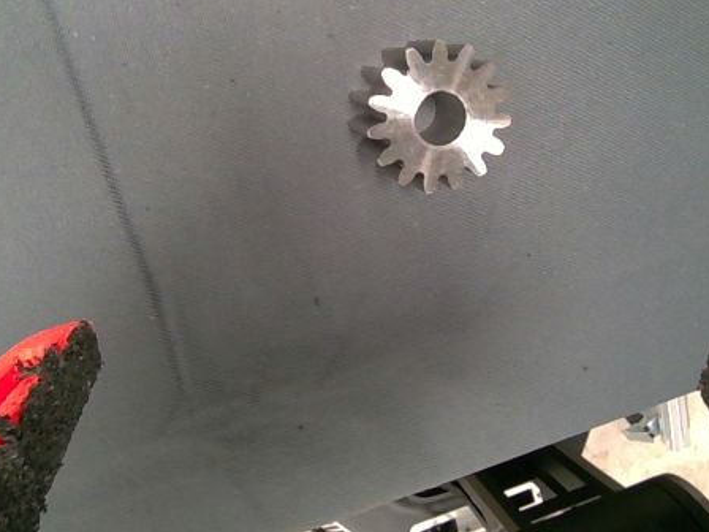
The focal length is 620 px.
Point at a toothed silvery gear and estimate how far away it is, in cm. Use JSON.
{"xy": [456, 87], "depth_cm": 16.1}
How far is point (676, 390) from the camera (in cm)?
22.8
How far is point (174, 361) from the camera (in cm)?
18.5
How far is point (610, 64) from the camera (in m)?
0.195
